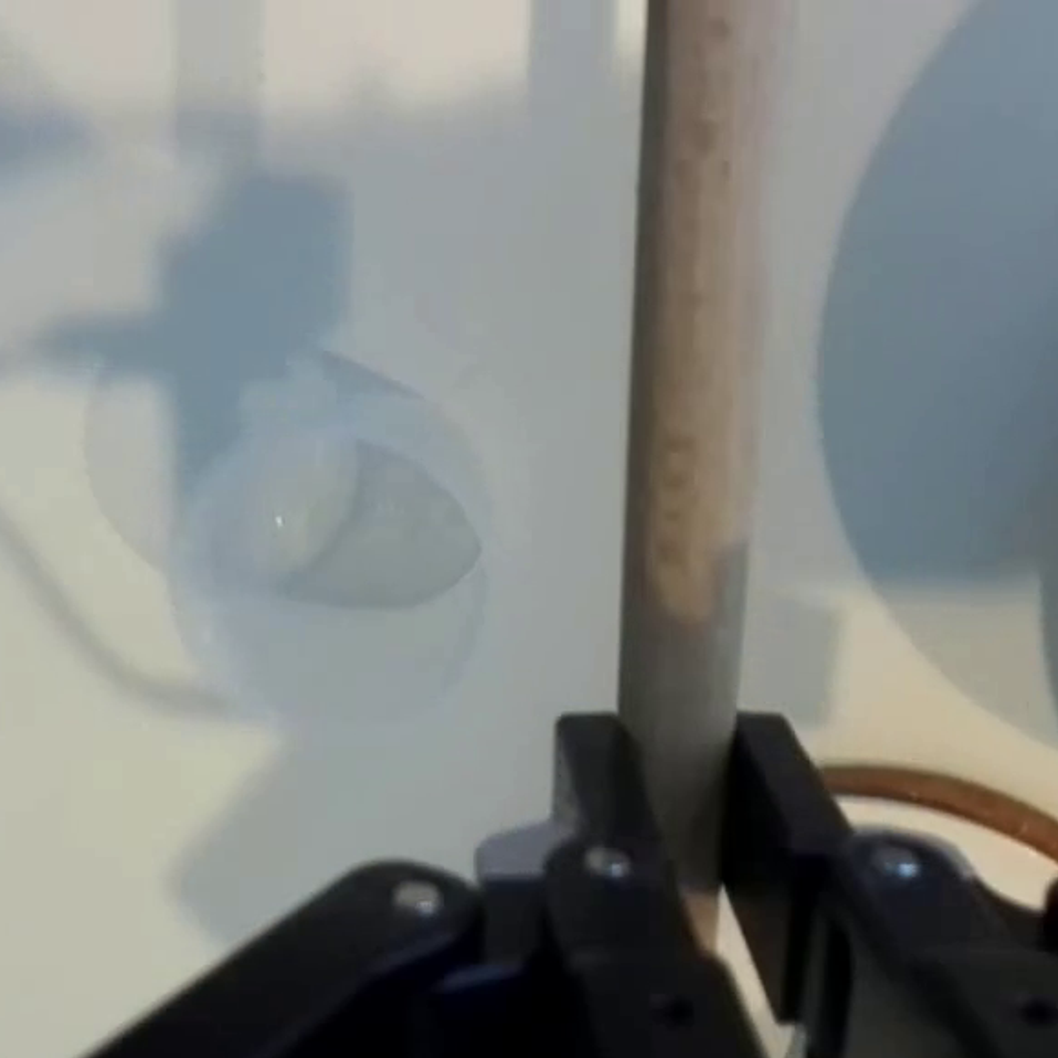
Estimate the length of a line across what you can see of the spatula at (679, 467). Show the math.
Physical size ≈ 1.3 cm
Edge pixels: (630, 464), (752, 473)
Size in pixels = √((752 - 630)² + (473 - 464)²) = 122 px
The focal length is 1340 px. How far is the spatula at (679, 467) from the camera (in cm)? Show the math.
Distance = focal length · physical size / size in pixels = 1340 · 1.3 / 122 = 14.3 cm
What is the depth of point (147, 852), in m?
0.379
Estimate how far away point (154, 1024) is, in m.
0.103
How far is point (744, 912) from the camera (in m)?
0.154
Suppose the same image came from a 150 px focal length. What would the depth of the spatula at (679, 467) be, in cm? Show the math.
Distance = focal length · physical size / size in pixels = 150 · 1.3 / 122 = 1.6 cm
